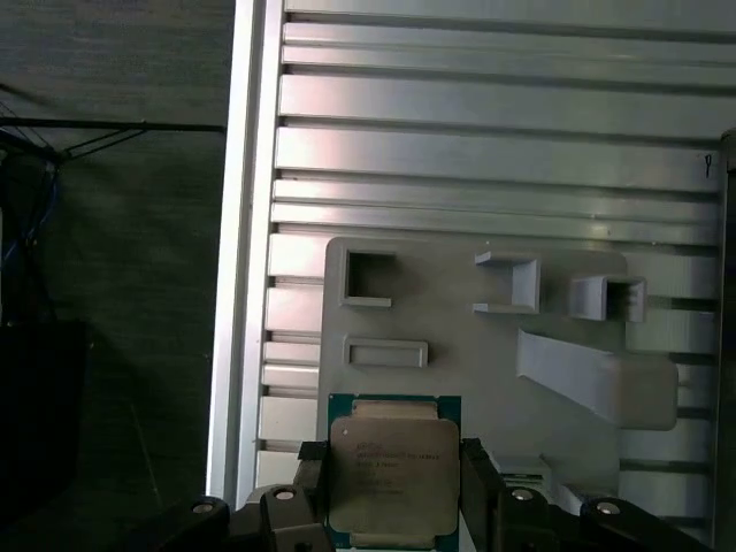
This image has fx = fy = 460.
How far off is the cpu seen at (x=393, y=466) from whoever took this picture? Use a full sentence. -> The cpu seen at (x=393, y=466) is at a depth of 15.0 cm.
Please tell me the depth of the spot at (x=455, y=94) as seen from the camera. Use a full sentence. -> The camera is separated from the spot at (x=455, y=94) by 33.8 cm.
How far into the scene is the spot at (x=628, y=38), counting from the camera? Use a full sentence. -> The spot at (x=628, y=38) sits 33.8 cm from the camera.
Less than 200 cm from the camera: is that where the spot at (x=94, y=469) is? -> Yes
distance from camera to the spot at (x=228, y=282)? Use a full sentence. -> The camera sees the spot at (x=228, y=282) at a depth of 33.6 cm.
